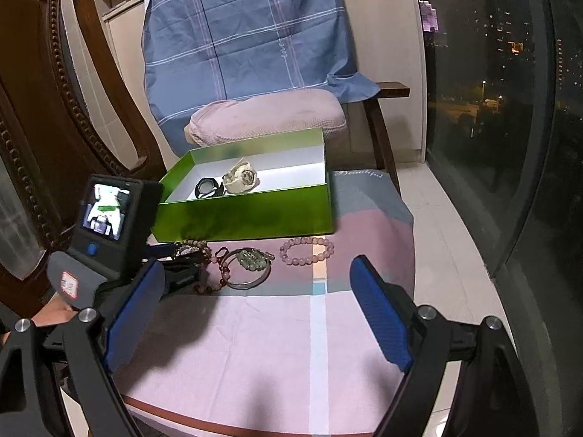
**Question:** Tell me the distance from the camera to the green box. Reply in plain English.
**Answer:** Its depth is about 305 millimeters.

**Question:** How far does the jewelry at (292, 242) extend at its longest? Reply in plain English.
**Answer:** Around 64 millimeters, longest side.

**Question:** Which has more distance from the camera: the jewelry at (292, 242) or the blue cloth at (249, 25)? Reply in plain English.
**Answer:** The blue cloth, I'd say.

